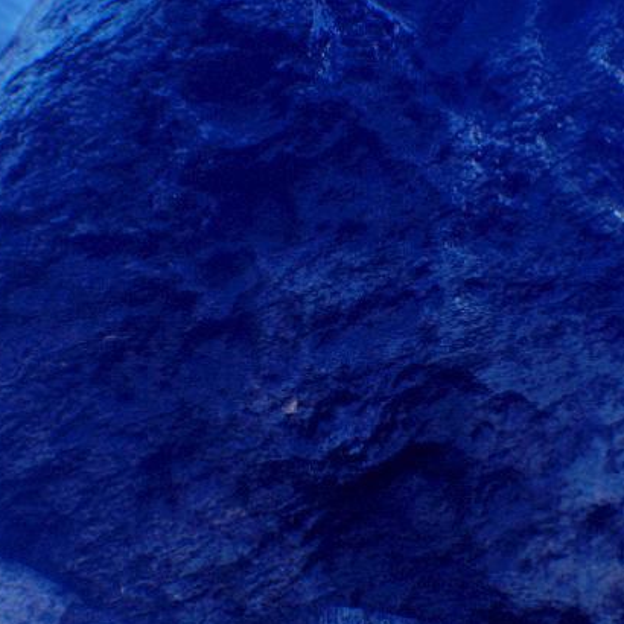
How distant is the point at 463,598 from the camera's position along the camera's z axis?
3.41 meters

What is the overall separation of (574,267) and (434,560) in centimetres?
283

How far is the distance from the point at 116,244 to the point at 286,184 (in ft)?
4.90

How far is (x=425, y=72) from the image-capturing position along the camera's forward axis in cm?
454

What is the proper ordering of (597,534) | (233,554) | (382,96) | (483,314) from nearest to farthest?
(597,534) < (233,554) < (483,314) < (382,96)

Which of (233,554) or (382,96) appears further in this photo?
(382,96)

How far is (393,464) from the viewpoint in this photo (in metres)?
3.48

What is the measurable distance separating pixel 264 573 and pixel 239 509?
50 cm

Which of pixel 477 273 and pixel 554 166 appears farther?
pixel 554 166

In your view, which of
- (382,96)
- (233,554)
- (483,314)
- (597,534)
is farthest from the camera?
(382,96)

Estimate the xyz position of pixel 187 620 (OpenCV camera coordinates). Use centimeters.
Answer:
(-91, 232, 365)

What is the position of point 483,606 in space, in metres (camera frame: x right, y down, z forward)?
(1.27, 2.17, 3.35)

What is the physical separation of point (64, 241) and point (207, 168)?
4.21 ft

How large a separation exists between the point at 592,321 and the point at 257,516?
330cm

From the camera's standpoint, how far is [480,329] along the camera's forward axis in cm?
393

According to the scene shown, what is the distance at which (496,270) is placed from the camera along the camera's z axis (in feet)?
13.7

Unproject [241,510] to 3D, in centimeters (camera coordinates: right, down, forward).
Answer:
(-52, 154, 376)

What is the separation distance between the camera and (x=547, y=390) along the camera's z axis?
3.83 m

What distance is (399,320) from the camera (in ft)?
13.0

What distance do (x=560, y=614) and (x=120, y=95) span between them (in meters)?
5.07

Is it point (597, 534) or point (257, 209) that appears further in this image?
point (257, 209)

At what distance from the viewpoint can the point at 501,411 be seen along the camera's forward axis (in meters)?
3.72

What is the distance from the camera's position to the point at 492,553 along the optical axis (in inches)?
135
